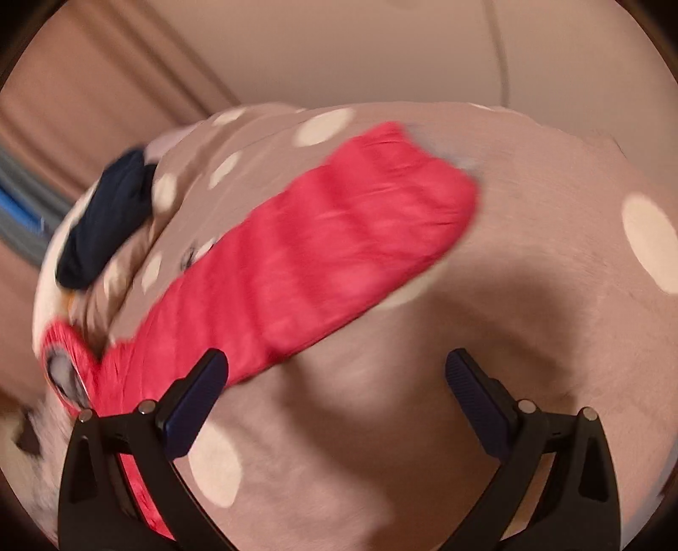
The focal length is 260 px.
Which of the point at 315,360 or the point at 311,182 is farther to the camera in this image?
the point at 311,182

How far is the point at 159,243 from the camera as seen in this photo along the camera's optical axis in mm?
357

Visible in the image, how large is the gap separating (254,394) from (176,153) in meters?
0.481

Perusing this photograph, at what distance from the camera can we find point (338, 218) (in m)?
0.147

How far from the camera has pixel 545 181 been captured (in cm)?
11.6

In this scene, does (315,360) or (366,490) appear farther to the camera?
(315,360)

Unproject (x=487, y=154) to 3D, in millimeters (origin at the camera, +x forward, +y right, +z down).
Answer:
(142, 100, -83)

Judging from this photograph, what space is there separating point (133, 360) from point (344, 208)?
0.751 ft

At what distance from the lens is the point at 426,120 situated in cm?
18.4

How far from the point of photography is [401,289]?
0.437ft

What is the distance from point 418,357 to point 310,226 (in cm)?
9.7

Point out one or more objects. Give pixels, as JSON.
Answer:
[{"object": "dark navy garment", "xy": [106, 220]}]

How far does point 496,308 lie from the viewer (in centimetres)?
10.6

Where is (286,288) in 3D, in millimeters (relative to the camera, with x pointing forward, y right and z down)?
(146, -31, 6)

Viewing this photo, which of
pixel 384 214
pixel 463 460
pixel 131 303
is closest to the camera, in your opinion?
pixel 463 460

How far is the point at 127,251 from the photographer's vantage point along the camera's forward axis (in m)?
0.345

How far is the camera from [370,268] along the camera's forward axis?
13.2 cm

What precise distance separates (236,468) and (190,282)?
0.149 m
